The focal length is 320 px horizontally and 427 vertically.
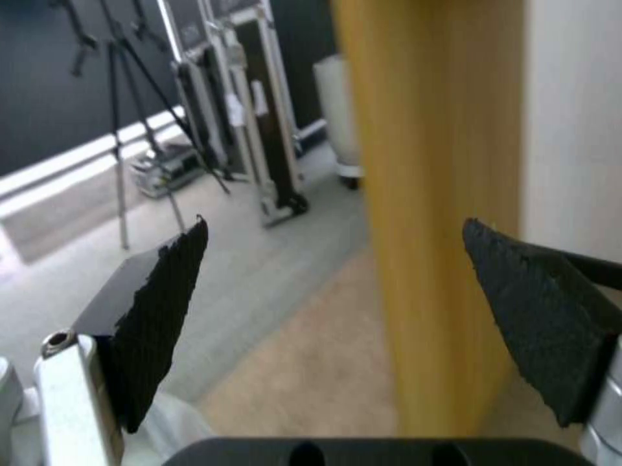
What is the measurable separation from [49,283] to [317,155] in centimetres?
164.1

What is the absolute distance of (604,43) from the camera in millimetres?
592

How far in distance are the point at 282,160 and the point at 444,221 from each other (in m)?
1.086

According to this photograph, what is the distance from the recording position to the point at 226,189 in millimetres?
2110

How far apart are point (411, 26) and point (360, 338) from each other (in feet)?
2.066

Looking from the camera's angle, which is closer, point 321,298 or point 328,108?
point 321,298

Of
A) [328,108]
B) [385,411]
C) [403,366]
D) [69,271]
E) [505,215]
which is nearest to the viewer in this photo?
[403,366]

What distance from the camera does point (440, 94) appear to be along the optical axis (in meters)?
0.352

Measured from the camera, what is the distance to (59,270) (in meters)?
1.792

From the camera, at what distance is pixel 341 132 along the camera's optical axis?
1.453 meters

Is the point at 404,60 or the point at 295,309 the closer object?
the point at 404,60

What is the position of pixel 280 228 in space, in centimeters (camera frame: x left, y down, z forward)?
(13.5, -1.4, 144.9)

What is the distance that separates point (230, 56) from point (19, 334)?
1.313 metres

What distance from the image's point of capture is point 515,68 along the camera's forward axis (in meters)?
0.466

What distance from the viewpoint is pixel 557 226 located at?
753mm

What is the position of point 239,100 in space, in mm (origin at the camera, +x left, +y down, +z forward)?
(293, -410, 1294)

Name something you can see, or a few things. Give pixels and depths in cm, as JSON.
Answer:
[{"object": "table leg", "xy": [440, 195], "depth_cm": 38.2}]

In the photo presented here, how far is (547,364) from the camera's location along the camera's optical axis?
83 mm
